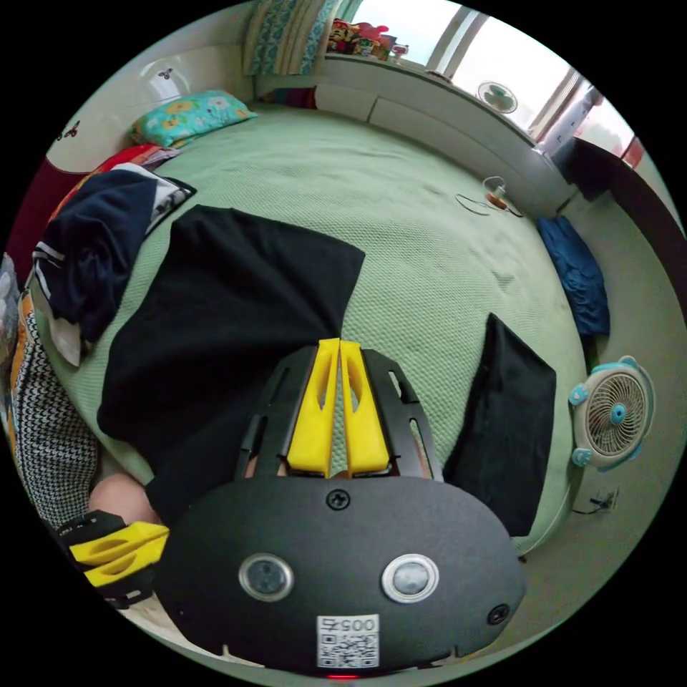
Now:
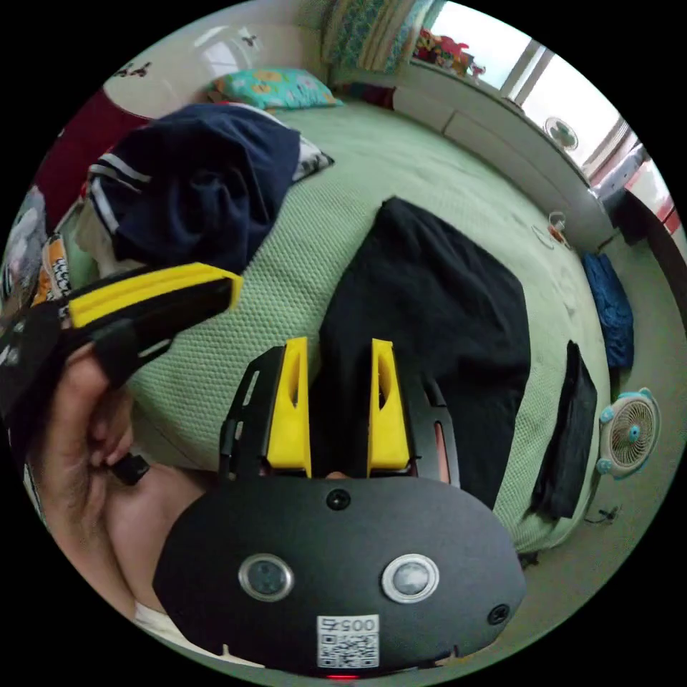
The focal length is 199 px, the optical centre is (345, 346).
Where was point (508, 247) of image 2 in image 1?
[389, 220]
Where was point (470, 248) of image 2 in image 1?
[297, 236]
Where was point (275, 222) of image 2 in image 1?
[134, 267]
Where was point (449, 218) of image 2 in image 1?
[297, 209]
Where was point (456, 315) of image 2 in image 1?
[246, 316]
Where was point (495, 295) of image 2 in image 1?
[319, 280]
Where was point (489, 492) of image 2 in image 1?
hidden
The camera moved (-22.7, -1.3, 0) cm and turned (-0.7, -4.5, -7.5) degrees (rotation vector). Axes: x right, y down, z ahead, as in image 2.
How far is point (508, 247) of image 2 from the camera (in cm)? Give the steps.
In image 1: (389, 220)
Lens distortion: too large to triangulate
Depth by eye ≈ 33.0 cm
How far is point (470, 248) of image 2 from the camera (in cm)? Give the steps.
In image 1: (297, 236)
Lens distortion: too large to triangulate
Depth by eye ≈ 25.9 cm
